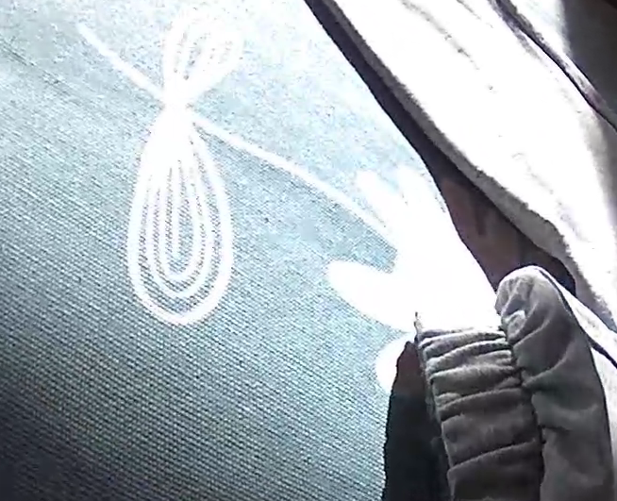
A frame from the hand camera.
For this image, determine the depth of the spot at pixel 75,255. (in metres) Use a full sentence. Relative to the camera, the spot at pixel 75,255 sits at a depth of 0.175 m.
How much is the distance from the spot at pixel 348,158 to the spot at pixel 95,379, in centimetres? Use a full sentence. The real-world distance between the spot at pixel 348,158 and the spot at pixel 95,379 is approximately 13.5 cm.
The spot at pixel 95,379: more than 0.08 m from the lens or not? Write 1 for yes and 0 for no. 1
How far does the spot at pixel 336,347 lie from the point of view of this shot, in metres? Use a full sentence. The camera is separated from the spot at pixel 336,347 by 0.204 m.
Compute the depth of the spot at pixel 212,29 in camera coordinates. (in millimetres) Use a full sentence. The depth of the spot at pixel 212,29 is 259 mm.
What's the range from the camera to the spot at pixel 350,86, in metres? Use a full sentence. The spot at pixel 350,86 is at a depth of 0.287 m.
